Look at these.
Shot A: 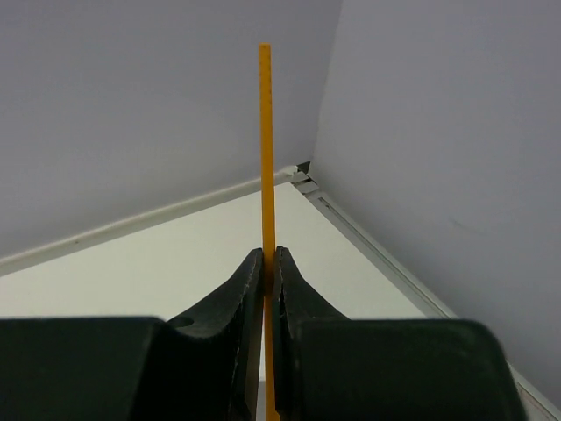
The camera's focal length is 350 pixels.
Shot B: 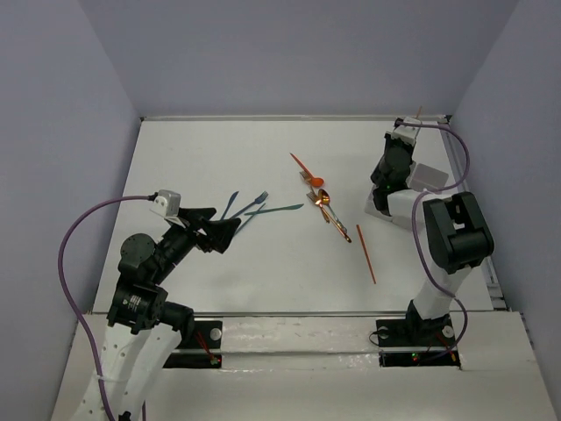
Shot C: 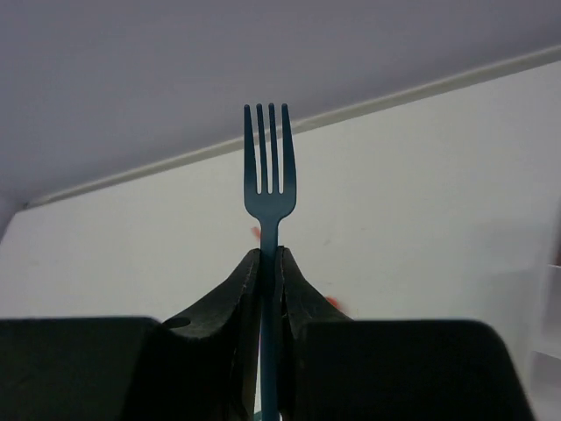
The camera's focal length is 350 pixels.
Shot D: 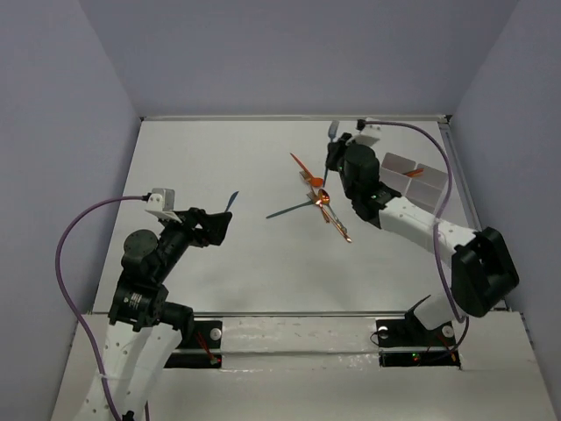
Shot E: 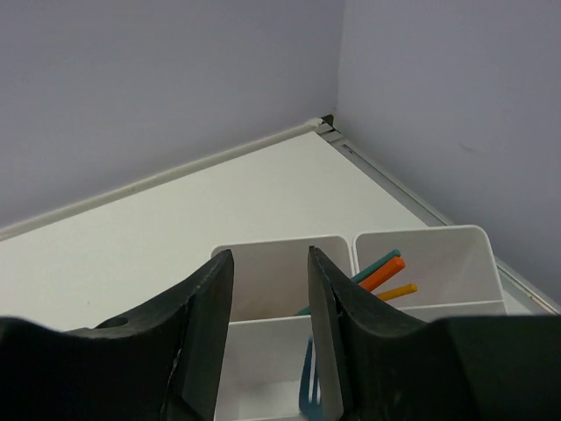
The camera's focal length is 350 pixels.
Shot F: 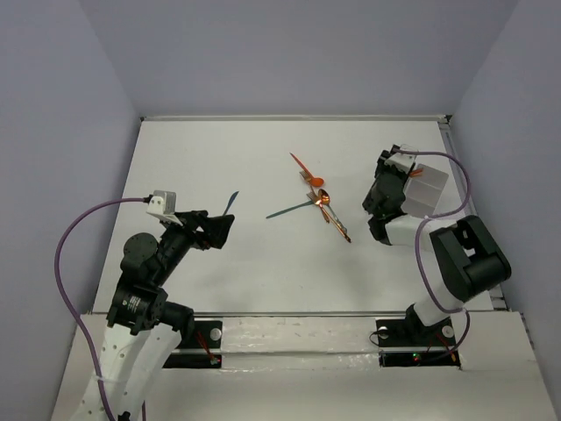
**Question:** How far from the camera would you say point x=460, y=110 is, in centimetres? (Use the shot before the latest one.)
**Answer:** 40.0 centimeters

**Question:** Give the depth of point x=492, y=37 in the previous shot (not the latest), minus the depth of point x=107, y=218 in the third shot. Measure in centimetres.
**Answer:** -25.5 centimeters

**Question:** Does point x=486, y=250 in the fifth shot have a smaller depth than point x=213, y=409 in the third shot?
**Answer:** no

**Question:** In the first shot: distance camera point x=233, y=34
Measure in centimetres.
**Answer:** 37.5 centimeters

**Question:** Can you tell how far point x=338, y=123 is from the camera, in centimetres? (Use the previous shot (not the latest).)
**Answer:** 62.6 centimeters

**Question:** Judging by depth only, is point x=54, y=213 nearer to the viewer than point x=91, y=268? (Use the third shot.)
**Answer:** no

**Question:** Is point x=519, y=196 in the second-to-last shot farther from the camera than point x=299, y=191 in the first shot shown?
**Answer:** no

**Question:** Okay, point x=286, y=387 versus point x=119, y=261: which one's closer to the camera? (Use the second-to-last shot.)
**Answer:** point x=286, y=387

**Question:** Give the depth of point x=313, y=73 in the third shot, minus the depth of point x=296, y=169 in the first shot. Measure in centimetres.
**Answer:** -8.2 centimeters

